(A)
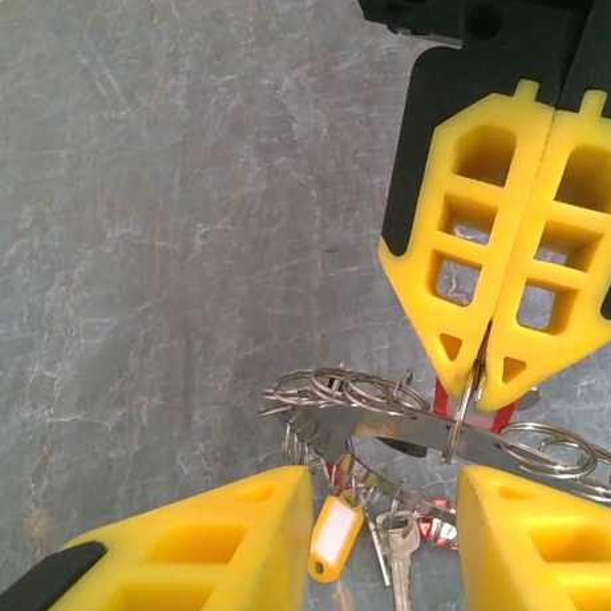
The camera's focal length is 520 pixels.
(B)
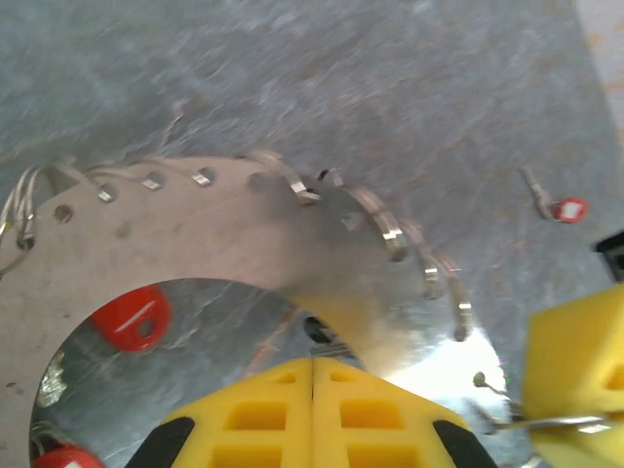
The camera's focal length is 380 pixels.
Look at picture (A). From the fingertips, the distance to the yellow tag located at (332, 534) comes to 18.3 centimeters.
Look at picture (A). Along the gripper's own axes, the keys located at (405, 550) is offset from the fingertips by 1.2 centimeters to the right, 16.0 centimeters down and 11.3 centimeters forward.
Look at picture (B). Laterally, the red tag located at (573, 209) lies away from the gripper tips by 23.6 centimeters to the right.
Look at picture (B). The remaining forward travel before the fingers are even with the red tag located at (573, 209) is 25.4 centimeters.
